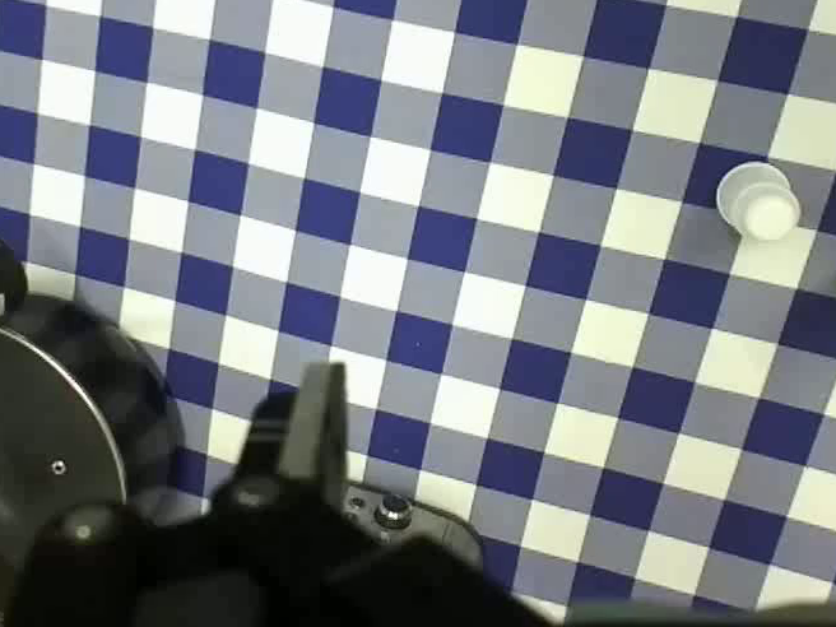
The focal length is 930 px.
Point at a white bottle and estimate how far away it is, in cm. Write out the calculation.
Position in the image: (758, 205)
Edges: (724, 219), (789, 187)
Size in the image = sqrt((789 - 724)**2 + (219 - 187)**2) = 72 px
Actual size ~ 4.2 cm
Distance = focal length * actual size / size in the image = 930 * 4.2 / 72 = 54.2 cm
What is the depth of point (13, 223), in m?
0.753
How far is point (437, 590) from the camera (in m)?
0.092
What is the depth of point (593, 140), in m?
0.633
